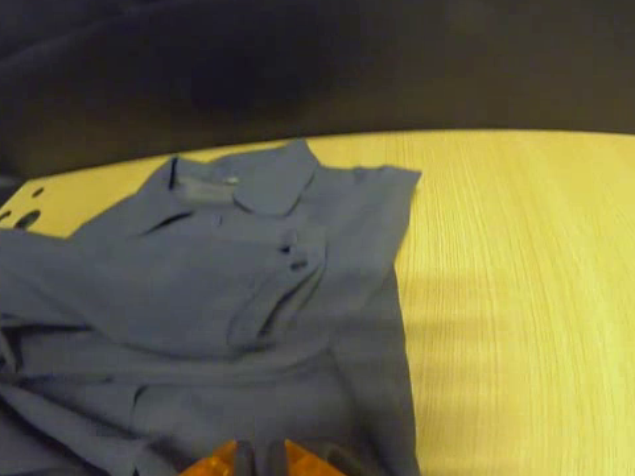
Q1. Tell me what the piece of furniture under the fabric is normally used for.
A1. A table is normally used for holding things at a convenient height while people work or eat.

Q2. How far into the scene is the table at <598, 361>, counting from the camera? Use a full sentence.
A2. Measured from the camera, the table at <598, 361> is 23.1 centimeters away.

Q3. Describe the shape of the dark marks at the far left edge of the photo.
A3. Roughly round or oval

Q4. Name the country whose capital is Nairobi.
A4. Nairobi is the capital of Kenya.

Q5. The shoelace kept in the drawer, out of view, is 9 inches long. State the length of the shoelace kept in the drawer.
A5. The shoelace in the drawer is 9 inches long.

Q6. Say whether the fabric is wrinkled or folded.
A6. Yes, it has folds.

